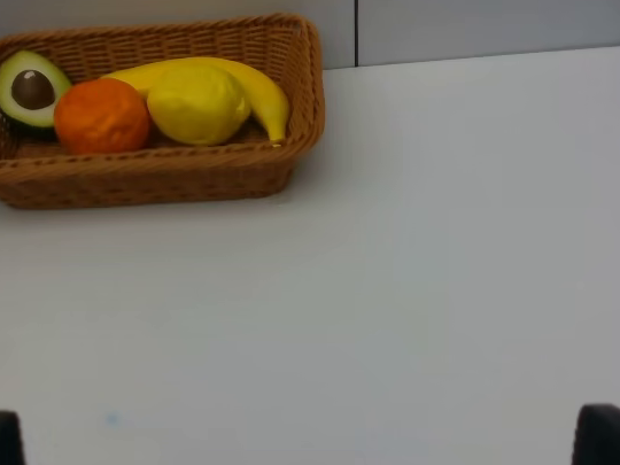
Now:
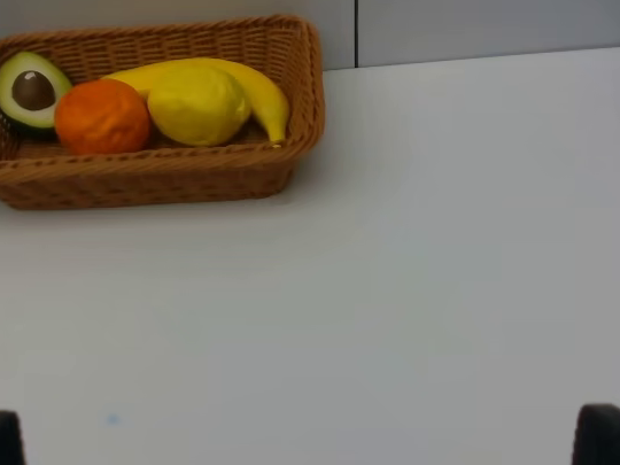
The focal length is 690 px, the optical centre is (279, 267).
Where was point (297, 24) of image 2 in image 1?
[297, 23]
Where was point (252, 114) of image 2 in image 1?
[251, 113]
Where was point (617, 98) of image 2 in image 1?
[617, 96]
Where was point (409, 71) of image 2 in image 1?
[409, 70]
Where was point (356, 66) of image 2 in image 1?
[356, 64]
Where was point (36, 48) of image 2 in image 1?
[35, 47]
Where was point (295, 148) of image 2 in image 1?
[295, 147]
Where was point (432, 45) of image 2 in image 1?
[432, 44]
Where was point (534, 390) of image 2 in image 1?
[534, 390]
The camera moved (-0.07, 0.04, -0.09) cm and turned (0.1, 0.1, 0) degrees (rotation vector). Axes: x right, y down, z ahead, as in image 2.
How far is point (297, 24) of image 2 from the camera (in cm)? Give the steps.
Match in image 1: (297, 23)
Lens distortion: small
Without the rotation = (297, 23) rotated by (-0.1, -0.1, 0) degrees = (296, 24)
Disparity in x = 296 − 297 = -1 px, too small to triangulate
Estimated depth ≈ 60.0 cm
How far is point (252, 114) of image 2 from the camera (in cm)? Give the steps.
Match in image 1: (251, 113)
Lens distortion: small
Without the rotation = (251, 113) rotated by (-0.1, -0.1, 0) degrees = (250, 114)
Disparity in x = 250 − 252 = -2 px, too small to triangulate
Estimated depth ≈ 58.1 cm
